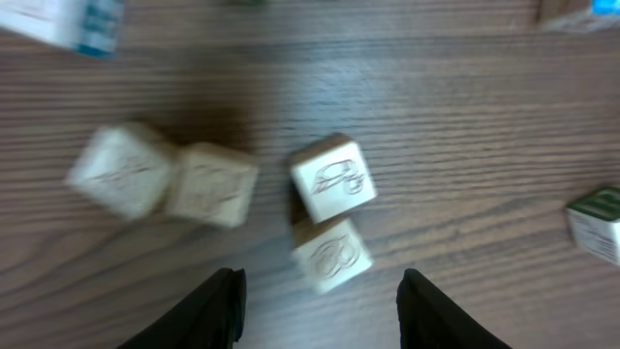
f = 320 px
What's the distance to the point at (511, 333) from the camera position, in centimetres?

21.2 centimetres from the camera.

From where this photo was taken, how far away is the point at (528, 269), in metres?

It's about 0.201 metres away.

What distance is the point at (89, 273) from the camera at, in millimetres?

Close to 172 millimetres.

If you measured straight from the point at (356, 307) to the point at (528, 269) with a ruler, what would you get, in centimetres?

Around 11.5 centimetres.

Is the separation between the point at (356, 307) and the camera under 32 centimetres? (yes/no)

yes

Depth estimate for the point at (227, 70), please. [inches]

6.2 inches or so.

